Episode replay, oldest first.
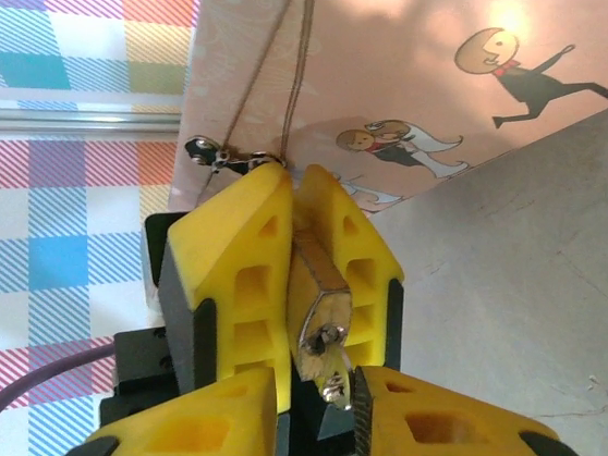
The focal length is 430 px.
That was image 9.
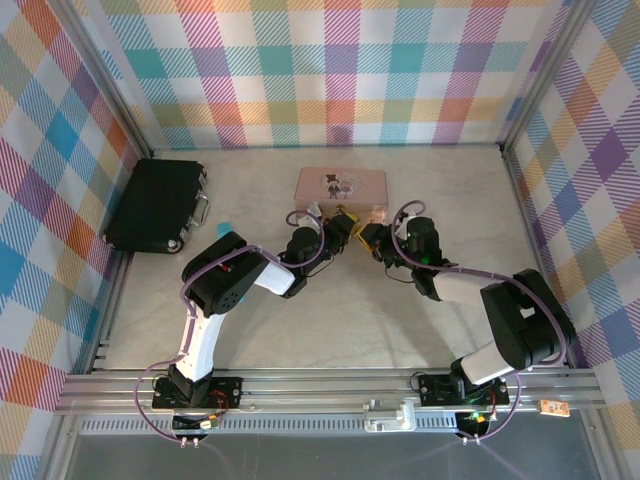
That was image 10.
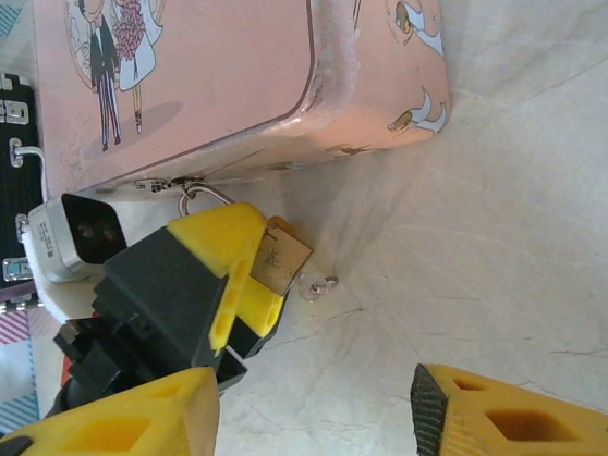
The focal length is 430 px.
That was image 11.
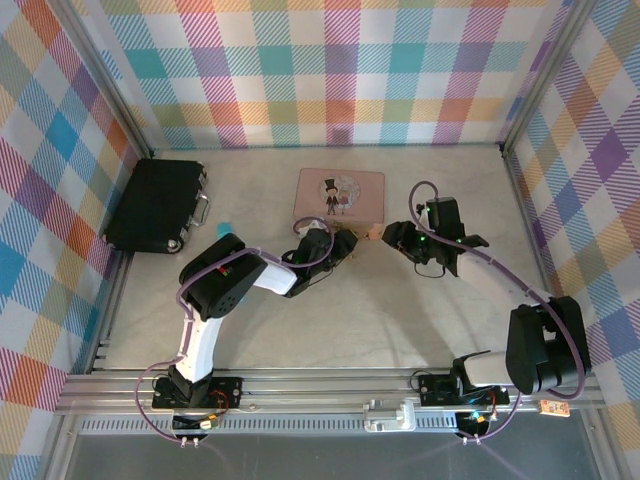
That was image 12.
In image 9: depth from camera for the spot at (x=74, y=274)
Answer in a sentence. I'd say 0.710 metres.
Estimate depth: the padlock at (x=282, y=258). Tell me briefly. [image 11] Depth: 0.229 metres.
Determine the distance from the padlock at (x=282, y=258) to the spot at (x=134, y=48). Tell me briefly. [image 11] Looks like 0.122 metres.
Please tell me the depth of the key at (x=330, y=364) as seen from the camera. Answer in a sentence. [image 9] It's roughly 0.108 metres from the lens.
